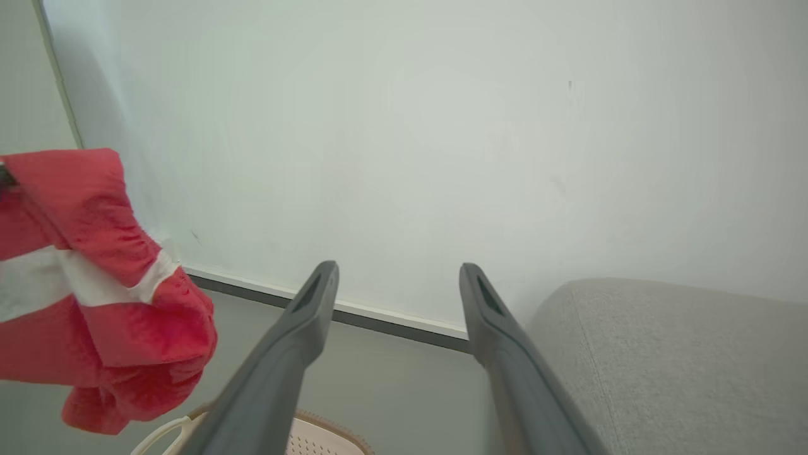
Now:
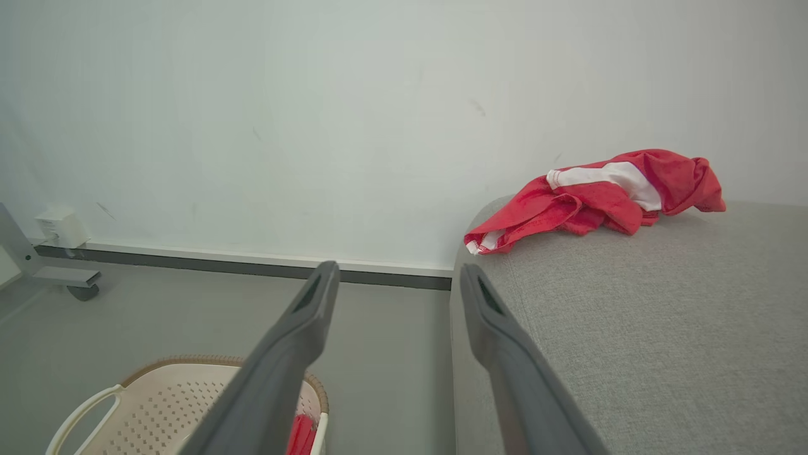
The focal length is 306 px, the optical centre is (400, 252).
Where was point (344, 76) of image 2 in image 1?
[432, 148]
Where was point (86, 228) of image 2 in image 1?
[179, 252]
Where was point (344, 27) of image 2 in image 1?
[439, 105]
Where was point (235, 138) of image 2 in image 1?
[324, 192]
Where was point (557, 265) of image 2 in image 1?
[656, 377]
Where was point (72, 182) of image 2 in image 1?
[177, 212]
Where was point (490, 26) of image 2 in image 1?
[582, 112]
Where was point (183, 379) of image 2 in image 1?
hidden
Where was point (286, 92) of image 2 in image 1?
[376, 157]
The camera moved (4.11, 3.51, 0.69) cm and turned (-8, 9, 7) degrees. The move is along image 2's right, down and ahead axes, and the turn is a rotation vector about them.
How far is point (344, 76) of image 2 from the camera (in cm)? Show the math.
Match in image 1: (432, 148)
Lens distortion: small
Corrected for the turn = (432, 148) rotated by (8, -9, -7) degrees = (368, 97)
Disparity in x = 368 - 344 = 24 px
Pixels from centre = 368 - 400 = -32 px
Depth = (focal length * move right - pixels from centre * move ahead) / disparity = (306 * 4.11 - (-32) * 0.69) / 24 = (1257.66 - (-22.08)) / 24 = 1279.74 / 24 = 53.3 cm
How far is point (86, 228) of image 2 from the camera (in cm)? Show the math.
Match in image 1: (179, 252)
Lens distortion: too large to triangulate
Depth by eye ≈ 79.9 cm
